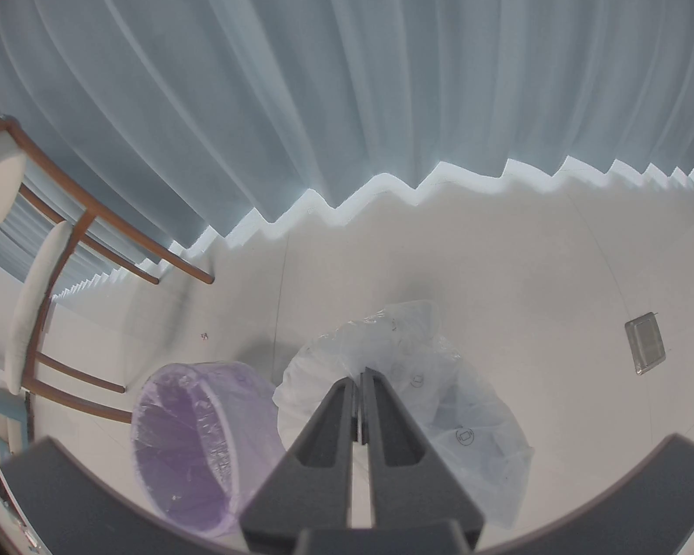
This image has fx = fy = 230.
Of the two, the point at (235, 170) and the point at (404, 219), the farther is the point at (404, 219).
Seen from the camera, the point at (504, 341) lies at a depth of 35.9 cm.
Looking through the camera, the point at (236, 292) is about 60.0 cm away.
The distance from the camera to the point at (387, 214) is 56.9 cm.
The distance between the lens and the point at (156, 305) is 69.6 cm.
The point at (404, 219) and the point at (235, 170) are 42.5 cm apart.
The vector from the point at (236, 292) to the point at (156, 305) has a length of 41.2 cm.
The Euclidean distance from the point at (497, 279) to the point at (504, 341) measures 12.9 cm.
